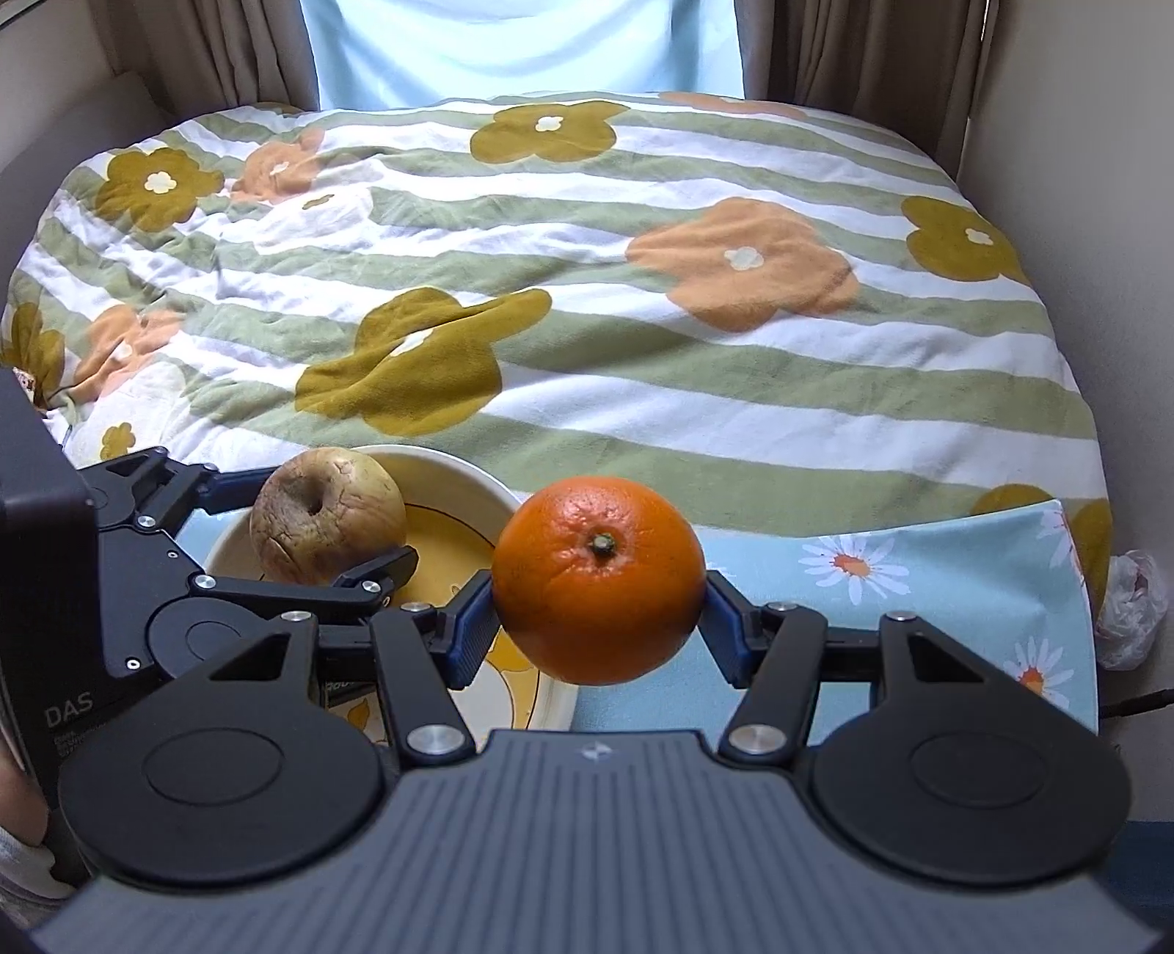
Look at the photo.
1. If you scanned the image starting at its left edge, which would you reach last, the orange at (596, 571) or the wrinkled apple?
the orange
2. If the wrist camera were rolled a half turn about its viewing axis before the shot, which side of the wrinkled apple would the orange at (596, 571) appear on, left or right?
left
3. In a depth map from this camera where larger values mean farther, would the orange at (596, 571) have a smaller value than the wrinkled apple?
yes
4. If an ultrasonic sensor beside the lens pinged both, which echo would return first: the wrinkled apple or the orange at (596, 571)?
the orange
